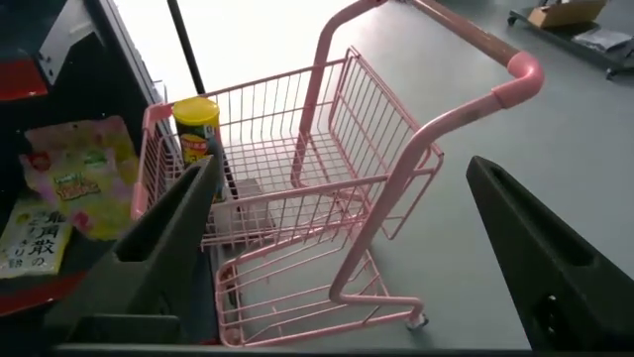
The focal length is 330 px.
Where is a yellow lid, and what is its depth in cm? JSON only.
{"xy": [196, 110], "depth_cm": 49.3}
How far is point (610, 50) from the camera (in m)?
2.248
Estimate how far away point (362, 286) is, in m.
1.176
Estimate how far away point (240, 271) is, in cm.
115.4
